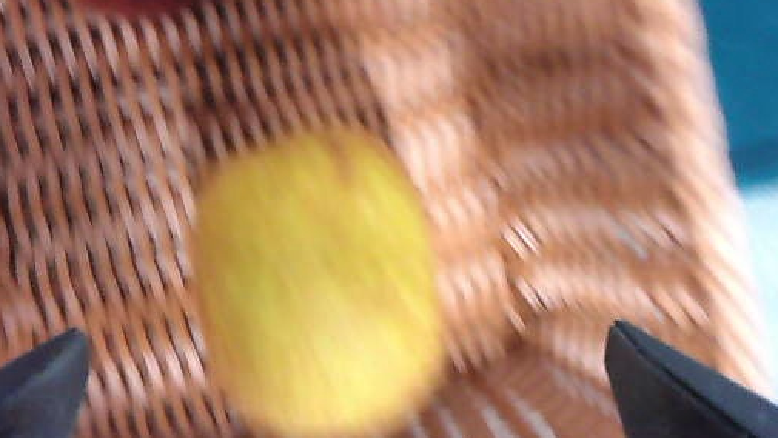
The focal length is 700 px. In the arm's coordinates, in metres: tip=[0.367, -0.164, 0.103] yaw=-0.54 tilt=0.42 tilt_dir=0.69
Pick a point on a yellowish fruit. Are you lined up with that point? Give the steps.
Yellowish fruit: pixel (316, 286)
Spot straight below the gripper: (339, 322)
Error right in the image ≈ -0.005 m
Error up in the image ≈ 0.007 m
Image right, in the arm's axes = (cos(yaw), sin(yaw)) = (cos(-0.54), sin(-0.54)) = (0.858, -0.514)
Image up, in the arm's axes = (-sin(yaw), cos(yaw)) = (0.514, 0.858)
Move = error right · image right + error up · image up = -0.005 · (0.858, -0.514) + 0.007 · (0.514, 0.858) = (-0.001, 0.009) m
Goal = tip + move = (0.367, -0.164) + (-0.001, 0.009) = (0.366, -0.155) m
Length of the move = √((-0.001)² + 0.009²) = 0.009 m
Lined up (within 0.02 m)? 0.009 < 0.02, so yes
